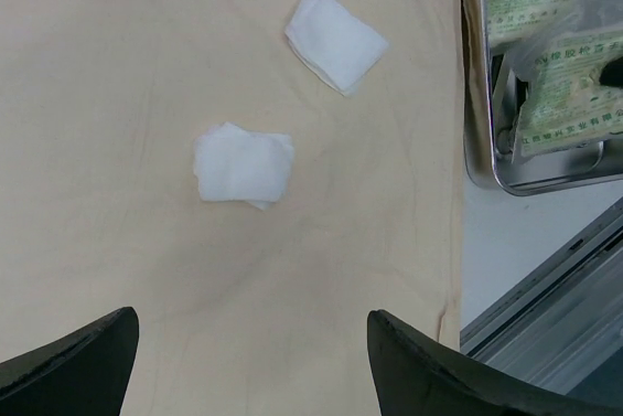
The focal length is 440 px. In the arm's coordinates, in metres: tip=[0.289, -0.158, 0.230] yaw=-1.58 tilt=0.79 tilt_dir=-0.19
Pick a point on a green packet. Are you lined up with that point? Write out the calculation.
Green packet: at (568, 113)
Going straight down, the gripper lands at: (221, 261)
Offset right in the image ≈ 0.263 m
Offset up in the image ≈ 0.116 m
Image right, in the arm's axes = (cos(yaw), sin(yaw)) = (cos(-1.58), sin(-1.58)) = (-0.009, -1.000)
Image up, in the arm's axes = (-sin(yaw), cos(yaw)) = (1.000, -0.009)
Move = offset right × image right + offset up × image up = 0.263 × (-0.009, -1.000) + 0.116 × (1.000, -0.009) = (0.114, -0.264) m
Target = tip + move = (0.289, -0.158) + (0.114, -0.264) = (0.403, -0.422) m
Distance to move = √(0.114² + (-0.264)²) = 0.288 m
Lined up (within 0.02 m)? 0.288 ≥ 0.02, so no
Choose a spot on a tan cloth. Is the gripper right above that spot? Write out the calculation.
Tan cloth: at (63, 108)
Going straight down, the gripper lands at: (221, 261)
Offset right in the image ≈ -0.118 m
Offset up in the image ≈ 0.117 m
Image right, in the arm's axes = (cos(yaw), sin(yaw)) = (cos(-1.58), sin(-1.58)) = (-0.009, -1.000)
Image up, in the arm's axes = (-sin(yaw), cos(yaw)) = (1.000, -0.009)
Move = offset right × image right + offset up × image up = -0.118 × (-0.009, -1.000) + 0.117 × (1.000, -0.009) = (0.118, 0.117) m
Target = tip + move = (0.289, -0.158) + (0.118, 0.117) = (0.407, -0.041) m
Distance to move = √(0.118² + 0.117²) = 0.166 m
Lined up (within 0.02 m)? 0.166 ≥ 0.02, so no
